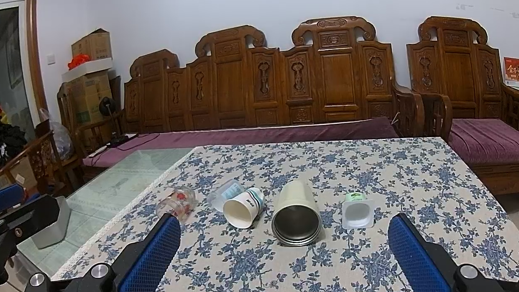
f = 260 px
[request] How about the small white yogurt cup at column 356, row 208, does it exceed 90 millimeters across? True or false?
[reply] false
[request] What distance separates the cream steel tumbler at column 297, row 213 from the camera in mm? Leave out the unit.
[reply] 471
